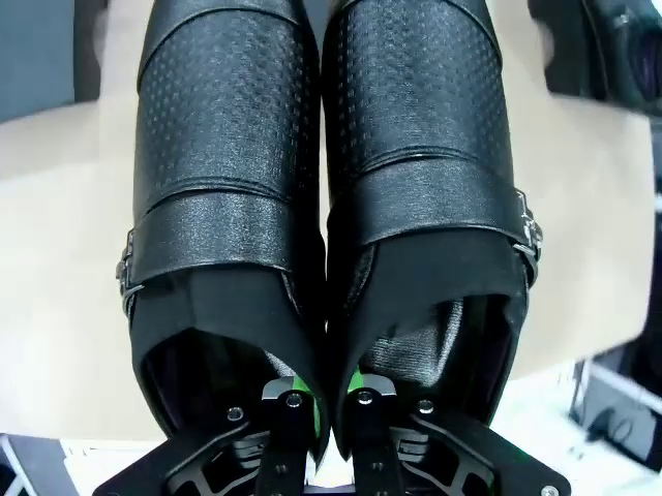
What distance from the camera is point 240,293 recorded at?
0.10 meters

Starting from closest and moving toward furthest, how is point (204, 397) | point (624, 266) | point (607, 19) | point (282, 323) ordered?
1. point (282, 323)
2. point (204, 397)
3. point (607, 19)
4. point (624, 266)

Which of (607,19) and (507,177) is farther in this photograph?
(607,19)

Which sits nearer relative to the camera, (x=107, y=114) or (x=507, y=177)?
(x=507, y=177)

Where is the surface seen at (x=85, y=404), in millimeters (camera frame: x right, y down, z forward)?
(-300, 185, 364)

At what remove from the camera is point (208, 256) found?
95 millimetres

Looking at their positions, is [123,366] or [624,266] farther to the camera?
[624,266]

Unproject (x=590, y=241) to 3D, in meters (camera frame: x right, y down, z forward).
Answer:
(0.406, -0.020, 0.489)

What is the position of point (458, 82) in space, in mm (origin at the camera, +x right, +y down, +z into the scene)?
(42, -57, 110)

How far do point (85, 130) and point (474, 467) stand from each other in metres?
0.43

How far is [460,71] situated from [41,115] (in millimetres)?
432

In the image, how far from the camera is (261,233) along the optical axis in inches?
3.96

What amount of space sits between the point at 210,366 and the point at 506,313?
100 millimetres

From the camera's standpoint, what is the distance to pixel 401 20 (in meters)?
0.11

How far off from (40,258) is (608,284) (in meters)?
0.82

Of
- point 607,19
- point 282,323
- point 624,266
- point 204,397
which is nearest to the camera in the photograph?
point 282,323

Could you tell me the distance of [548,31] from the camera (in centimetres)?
42.3

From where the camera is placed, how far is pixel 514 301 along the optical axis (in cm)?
10.1

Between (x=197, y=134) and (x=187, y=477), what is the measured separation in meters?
0.10

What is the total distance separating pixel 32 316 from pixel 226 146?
1.350 feet

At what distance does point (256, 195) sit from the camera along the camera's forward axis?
103mm

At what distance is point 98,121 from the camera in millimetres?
331

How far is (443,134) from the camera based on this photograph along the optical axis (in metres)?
0.11
